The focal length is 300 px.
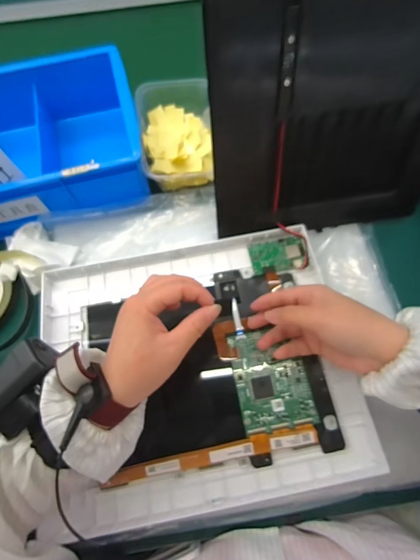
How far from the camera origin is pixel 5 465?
0.201 metres

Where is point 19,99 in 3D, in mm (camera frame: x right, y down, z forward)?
(-254, -240, 403)

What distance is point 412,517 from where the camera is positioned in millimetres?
388

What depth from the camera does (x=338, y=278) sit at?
348 mm

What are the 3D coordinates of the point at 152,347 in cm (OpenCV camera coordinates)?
(-4.0, 4.6, 21.0)

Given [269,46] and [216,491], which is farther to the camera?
[216,491]

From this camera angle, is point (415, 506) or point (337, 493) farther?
point (415, 506)

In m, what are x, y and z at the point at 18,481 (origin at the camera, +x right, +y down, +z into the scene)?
(-0.125, 0.132, 0.198)

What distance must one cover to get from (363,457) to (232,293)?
0.197 m

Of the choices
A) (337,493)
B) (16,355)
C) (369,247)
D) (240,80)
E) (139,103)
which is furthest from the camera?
(139,103)

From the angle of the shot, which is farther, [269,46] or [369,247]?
[369,247]

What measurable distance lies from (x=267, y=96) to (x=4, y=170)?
28.8 centimetres

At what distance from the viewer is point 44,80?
0.401 meters

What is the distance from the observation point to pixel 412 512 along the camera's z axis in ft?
1.284

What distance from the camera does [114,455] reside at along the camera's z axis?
0.713ft

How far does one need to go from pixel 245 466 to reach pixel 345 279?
8.78 inches

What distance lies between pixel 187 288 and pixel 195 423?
0.349m

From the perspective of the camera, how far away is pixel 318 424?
0.282 metres

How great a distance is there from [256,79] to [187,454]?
0.326 meters

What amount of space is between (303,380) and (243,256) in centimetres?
14.8

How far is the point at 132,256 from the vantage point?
357mm

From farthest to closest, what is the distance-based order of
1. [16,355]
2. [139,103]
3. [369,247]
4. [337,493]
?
[139,103] > [369,247] > [337,493] > [16,355]

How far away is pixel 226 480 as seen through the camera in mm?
279
